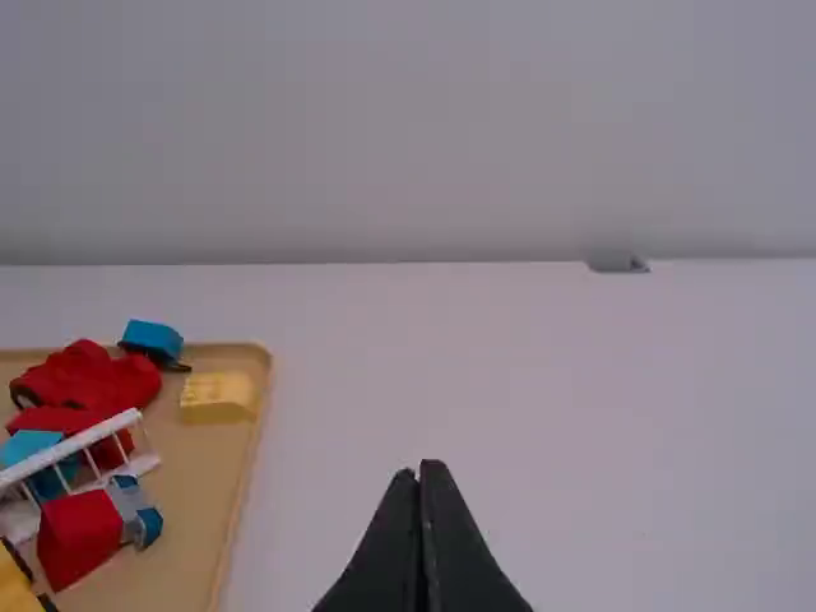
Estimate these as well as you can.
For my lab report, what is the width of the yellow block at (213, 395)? 5.0 cm
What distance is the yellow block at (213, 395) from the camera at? 35.3 cm
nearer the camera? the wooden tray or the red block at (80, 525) the red block
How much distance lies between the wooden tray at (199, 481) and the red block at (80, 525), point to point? 6.7 cm
